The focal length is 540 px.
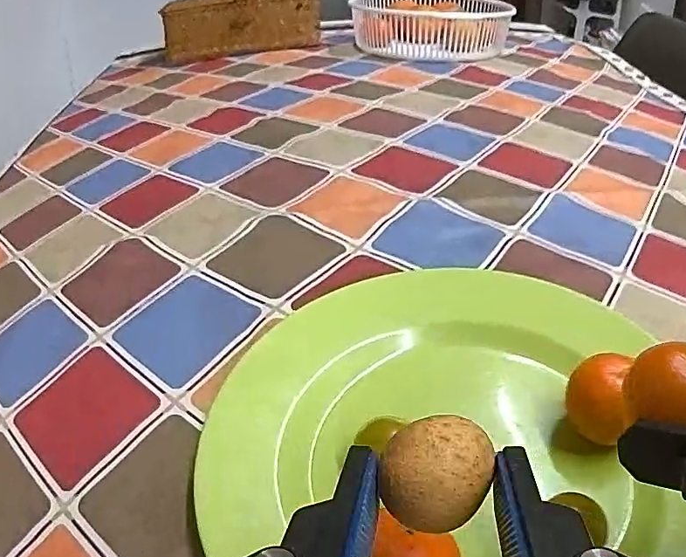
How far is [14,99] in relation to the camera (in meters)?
1.252

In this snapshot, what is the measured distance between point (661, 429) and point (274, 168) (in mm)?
375

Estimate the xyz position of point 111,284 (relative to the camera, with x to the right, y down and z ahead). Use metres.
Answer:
(-0.151, 0.001, 0.325)

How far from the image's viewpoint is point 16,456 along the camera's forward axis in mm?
221

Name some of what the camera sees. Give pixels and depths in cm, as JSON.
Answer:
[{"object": "brown fruit", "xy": [440, 472], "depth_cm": 10.6}]

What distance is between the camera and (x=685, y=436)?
0.104 m

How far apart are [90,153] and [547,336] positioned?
0.486 metres

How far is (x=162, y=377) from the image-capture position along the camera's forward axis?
0.258m

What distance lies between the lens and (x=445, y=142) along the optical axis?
47.0cm

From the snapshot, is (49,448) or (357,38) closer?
(49,448)

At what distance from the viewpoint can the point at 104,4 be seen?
5.139 feet

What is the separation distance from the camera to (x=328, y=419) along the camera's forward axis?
224 millimetres

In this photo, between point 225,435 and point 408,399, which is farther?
point 408,399

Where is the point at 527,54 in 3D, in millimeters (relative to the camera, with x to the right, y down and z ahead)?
(281, -367, 774)

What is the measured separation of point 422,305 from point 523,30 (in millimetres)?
930

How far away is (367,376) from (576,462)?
0.100 m

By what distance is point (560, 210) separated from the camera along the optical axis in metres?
0.366

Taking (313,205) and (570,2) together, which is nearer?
(313,205)
